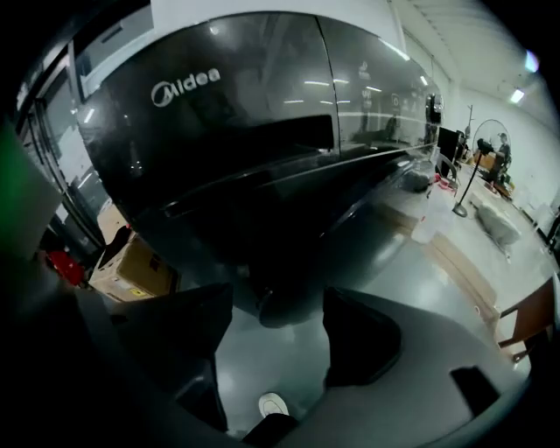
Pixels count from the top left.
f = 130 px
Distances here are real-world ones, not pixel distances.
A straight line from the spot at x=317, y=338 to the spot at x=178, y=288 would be 95.7 cm long.
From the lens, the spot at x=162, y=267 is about 68.2 cm away.
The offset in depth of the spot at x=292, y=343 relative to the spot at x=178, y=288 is -24.2 cm.
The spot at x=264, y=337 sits 55.1 cm from the camera.
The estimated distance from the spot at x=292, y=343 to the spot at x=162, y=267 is 91.6 cm.
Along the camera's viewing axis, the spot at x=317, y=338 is 51.9 cm out.
